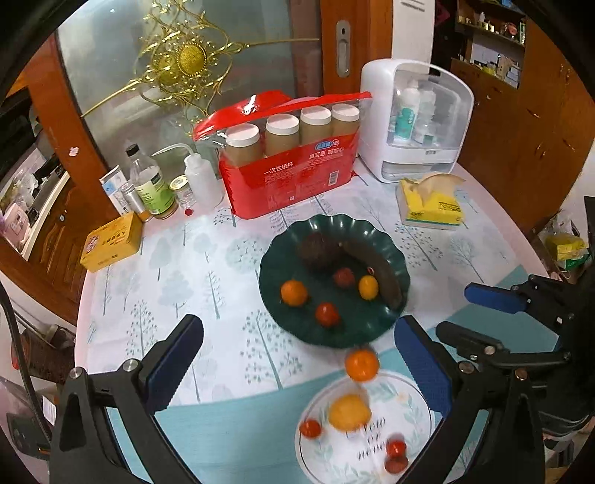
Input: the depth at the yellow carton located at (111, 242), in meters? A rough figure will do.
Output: 0.40 meters
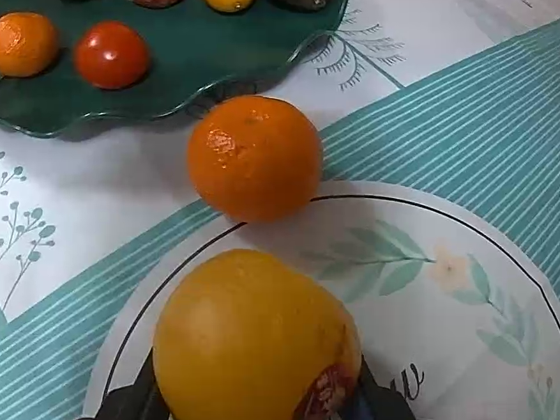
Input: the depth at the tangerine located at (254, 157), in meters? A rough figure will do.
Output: 0.12 meters
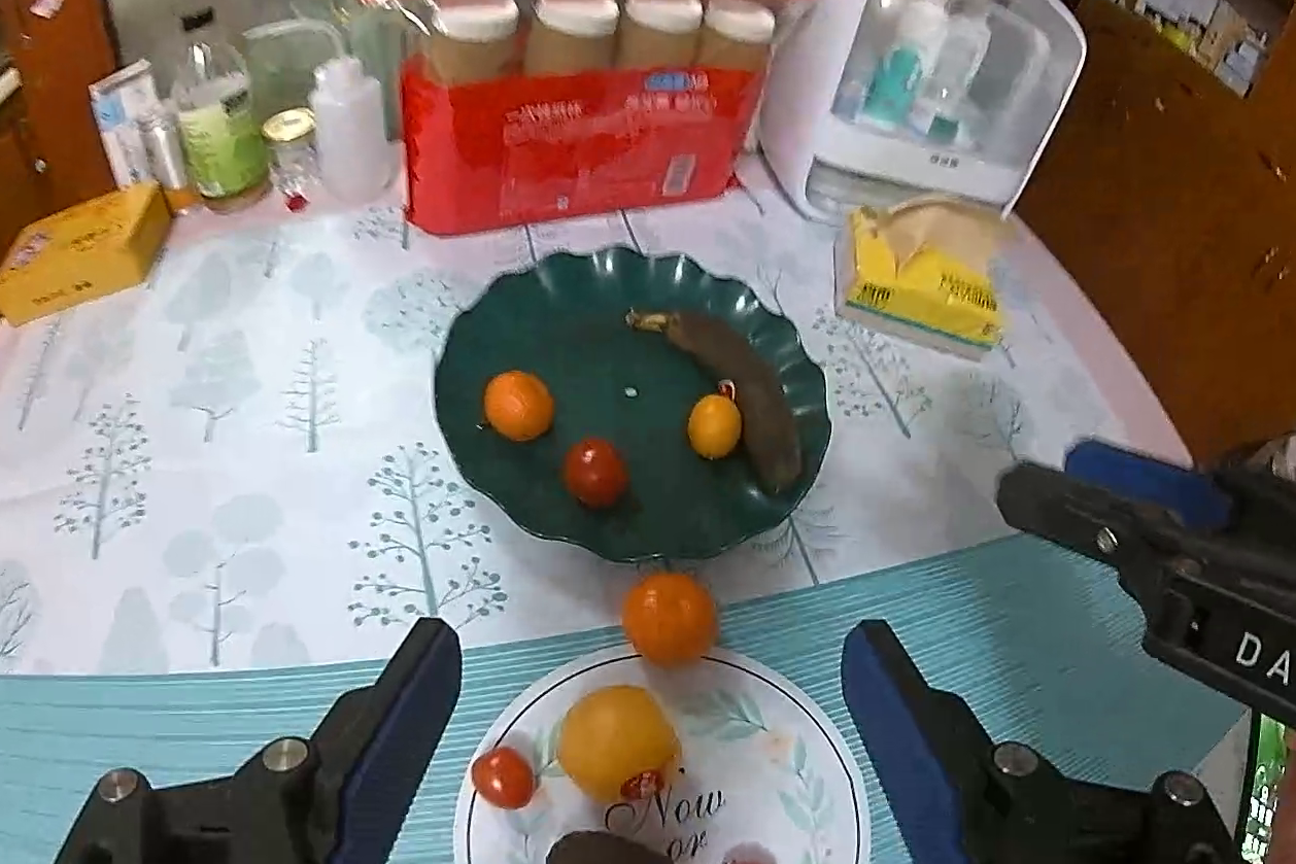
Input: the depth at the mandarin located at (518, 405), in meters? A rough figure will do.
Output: 0.34 meters
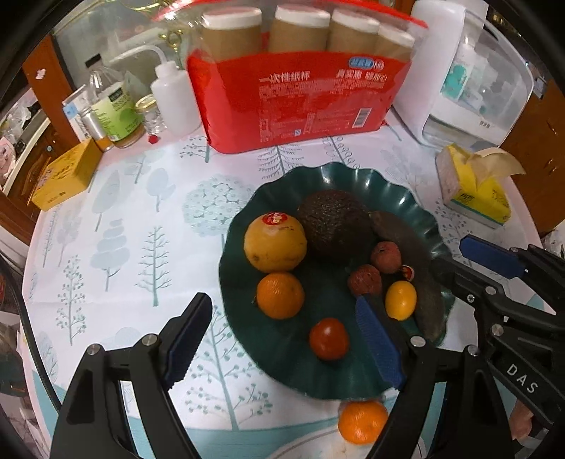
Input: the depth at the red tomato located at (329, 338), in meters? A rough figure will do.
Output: 0.16 meters
